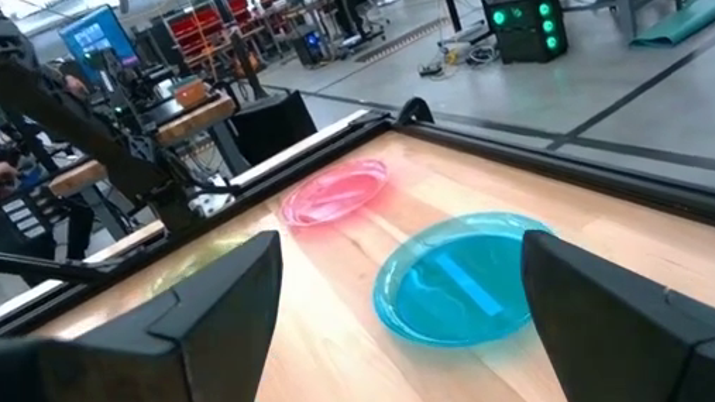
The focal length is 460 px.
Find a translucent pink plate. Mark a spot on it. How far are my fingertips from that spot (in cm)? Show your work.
Where the fingertips would meet: at (398, 259), depth ≈ 10.9 cm
Translucent pink plate: at (344, 188), depth ≈ 63.2 cm
Ahead = object depth - fingertip depth = 63.2 - 10.9 = 52.3 cm
Right of the fingertips ≈ -2.4 cm
Down from the fingertips ≈ -0.9 cm
Distance = √(ahead² + right² + down²) = √(52.3² + (-2.4)² + (-0.9)²) = 52.4 cm
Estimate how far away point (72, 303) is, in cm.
62.9
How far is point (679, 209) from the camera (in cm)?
35.1
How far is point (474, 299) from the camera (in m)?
0.356
